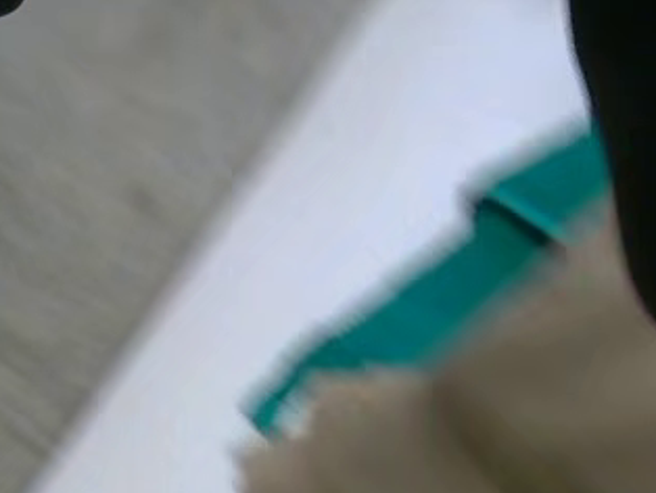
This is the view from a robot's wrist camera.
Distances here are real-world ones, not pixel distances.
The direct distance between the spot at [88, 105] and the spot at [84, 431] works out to twenty-seven centimetres.
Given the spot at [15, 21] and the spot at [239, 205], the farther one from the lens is the spot at [239, 205].
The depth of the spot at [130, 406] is fifty-nine centimetres.
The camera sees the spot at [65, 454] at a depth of sixty-one centimetres.
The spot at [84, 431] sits sixty-two centimetres from the camera.
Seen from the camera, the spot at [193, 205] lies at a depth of seventy-four centimetres.
